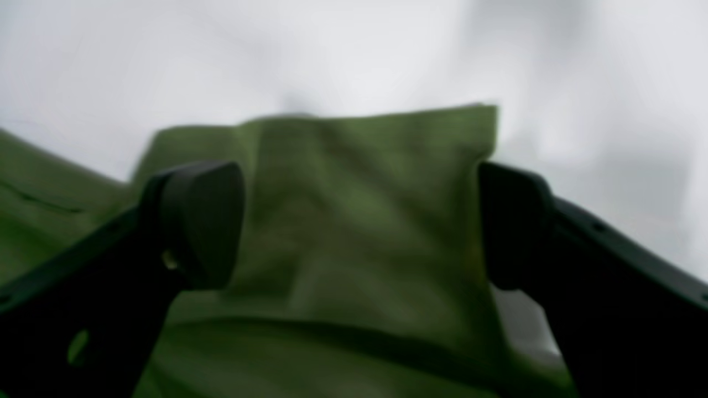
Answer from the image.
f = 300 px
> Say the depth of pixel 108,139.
Depth: 6.5 in.
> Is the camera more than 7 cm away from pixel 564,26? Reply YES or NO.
YES.
